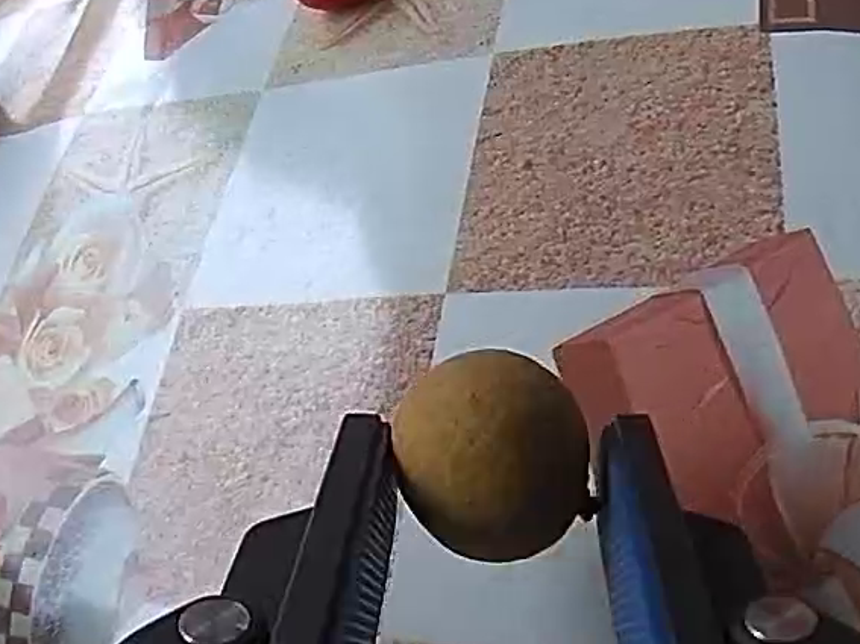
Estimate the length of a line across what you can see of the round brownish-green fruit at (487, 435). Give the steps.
Actual span: about 2.7 cm
Edge pixels: (461, 355), (529, 558)
Span in pixels = sqrt((529 - 461)^2 + (558 - 355)^2) = 214 px
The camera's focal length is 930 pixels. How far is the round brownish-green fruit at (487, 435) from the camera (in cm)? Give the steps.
Depth = focal length * actual span / span in pixels = 930 * 2.7 / 214 = 11.7 cm
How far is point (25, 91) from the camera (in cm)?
27.9
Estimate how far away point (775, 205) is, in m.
0.17
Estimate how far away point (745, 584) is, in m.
0.09
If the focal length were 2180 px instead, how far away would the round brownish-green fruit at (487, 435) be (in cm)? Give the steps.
Depth = focal length * actual span / span in pixels = 2180 * 2.7 / 214 = 27.5 cm
